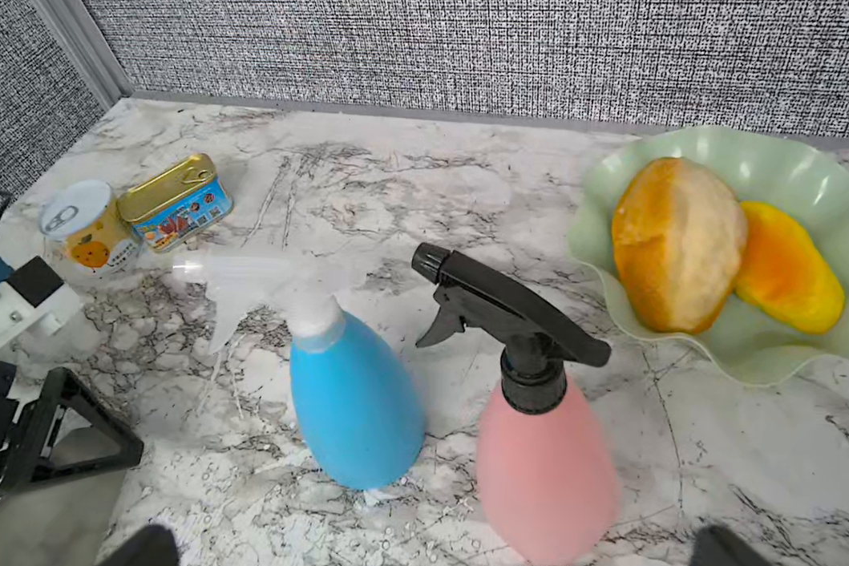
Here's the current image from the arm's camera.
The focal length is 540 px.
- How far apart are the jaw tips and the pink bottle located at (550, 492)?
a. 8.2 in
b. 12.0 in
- a
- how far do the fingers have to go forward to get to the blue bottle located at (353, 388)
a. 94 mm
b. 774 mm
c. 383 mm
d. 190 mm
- d
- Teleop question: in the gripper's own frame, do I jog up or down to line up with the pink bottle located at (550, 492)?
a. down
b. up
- a
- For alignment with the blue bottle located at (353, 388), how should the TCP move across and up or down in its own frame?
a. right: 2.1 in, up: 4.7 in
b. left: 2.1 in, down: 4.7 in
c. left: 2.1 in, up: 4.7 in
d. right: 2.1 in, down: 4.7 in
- b
